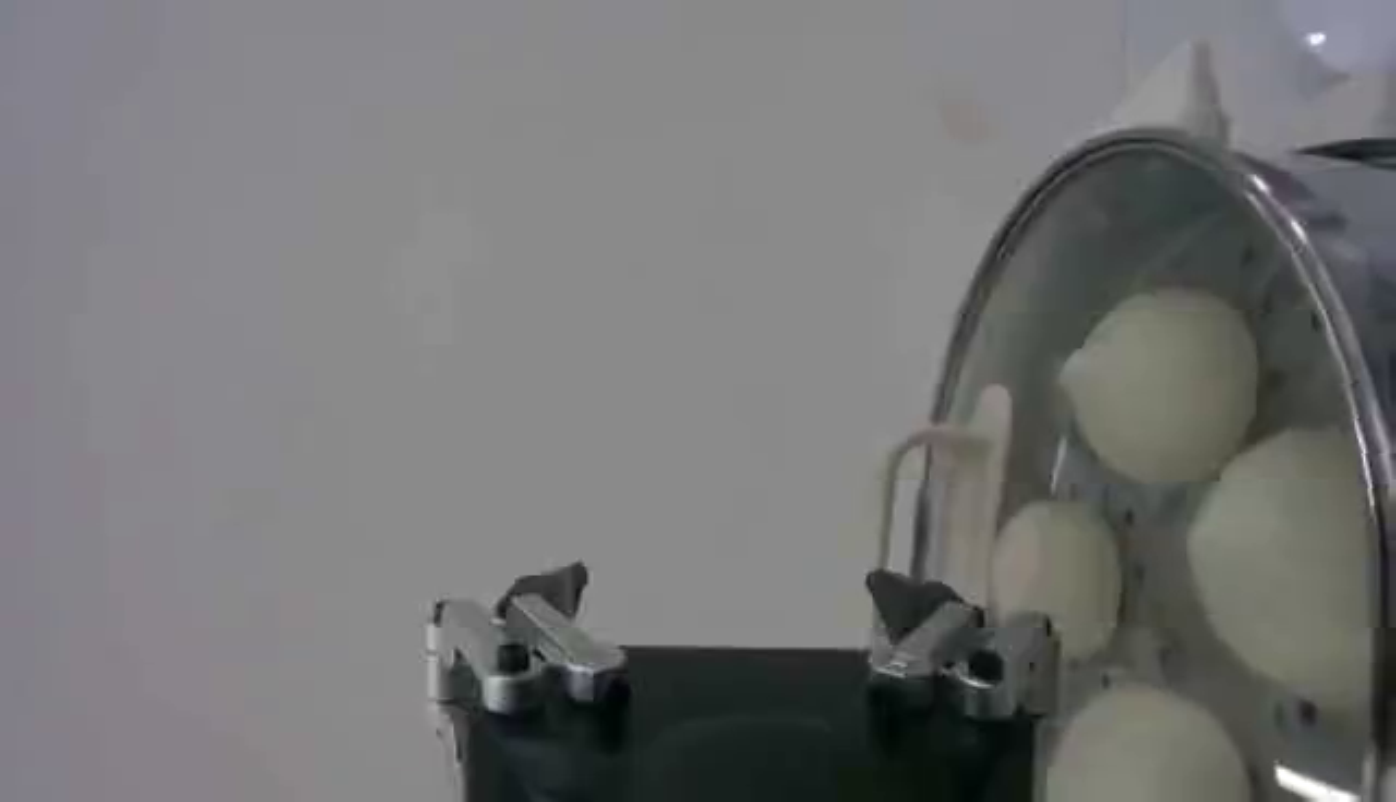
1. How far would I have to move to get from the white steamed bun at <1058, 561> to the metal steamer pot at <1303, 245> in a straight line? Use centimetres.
I get 20.6 cm.
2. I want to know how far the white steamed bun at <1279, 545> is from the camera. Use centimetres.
It's about 18.3 cm away.
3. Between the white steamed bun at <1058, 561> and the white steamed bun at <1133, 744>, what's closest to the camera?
The white steamed bun at <1133, 744>, by the look of it.
